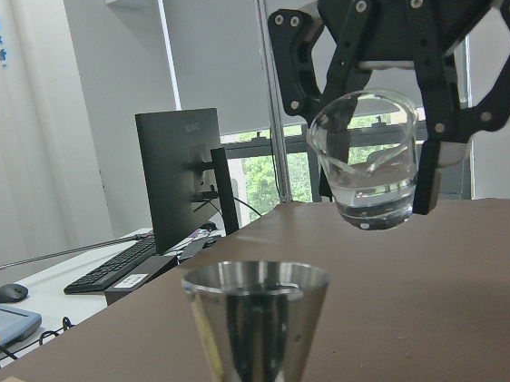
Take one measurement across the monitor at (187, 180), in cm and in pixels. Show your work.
Actual size ≈ 31.4 cm
Edges: (176, 110), (196, 228)
Size in pixels = √((196 - 176)² + (228 - 110)²) = 120 px
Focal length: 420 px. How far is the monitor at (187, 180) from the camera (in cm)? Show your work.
Depth = focal length × actual size / size in pixels = 420 × 31.4 / 120 = 109.9 cm
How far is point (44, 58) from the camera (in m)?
2.381
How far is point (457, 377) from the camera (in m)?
0.454
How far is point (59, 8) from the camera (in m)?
2.255
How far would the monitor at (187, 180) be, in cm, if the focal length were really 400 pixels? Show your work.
Depth = focal length × actual size / size in pixels = 400 × 31.4 / 120 = 104.7 cm
